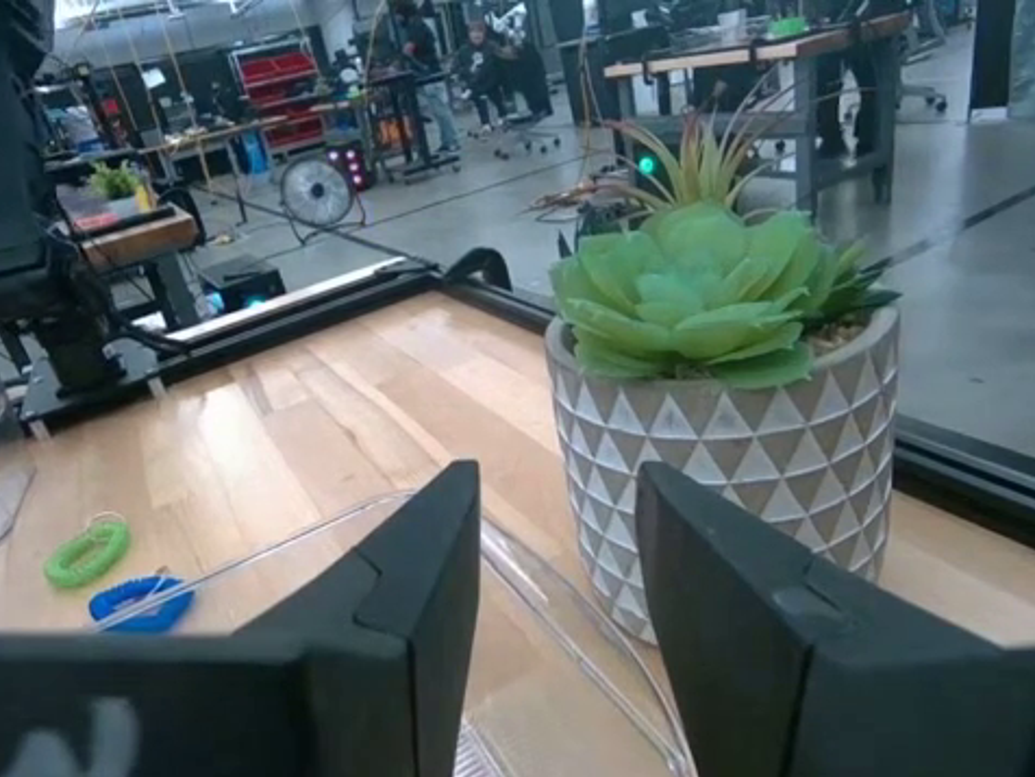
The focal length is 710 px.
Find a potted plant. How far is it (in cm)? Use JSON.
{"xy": [720, 338], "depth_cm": 21.1}
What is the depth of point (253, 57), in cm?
398.1
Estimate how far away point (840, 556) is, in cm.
25.3
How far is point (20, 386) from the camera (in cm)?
71.4
